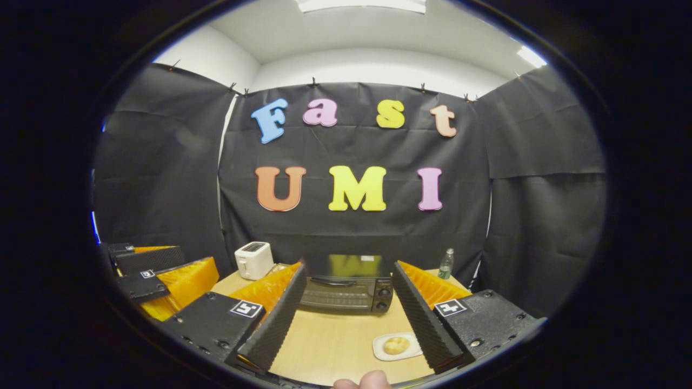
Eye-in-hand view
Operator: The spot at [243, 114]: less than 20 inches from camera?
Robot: no
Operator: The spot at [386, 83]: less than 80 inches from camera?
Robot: yes
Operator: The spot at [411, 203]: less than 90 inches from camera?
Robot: yes
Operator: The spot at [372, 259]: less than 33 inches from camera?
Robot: yes
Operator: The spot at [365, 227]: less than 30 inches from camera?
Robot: no
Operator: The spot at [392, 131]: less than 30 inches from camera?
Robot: no
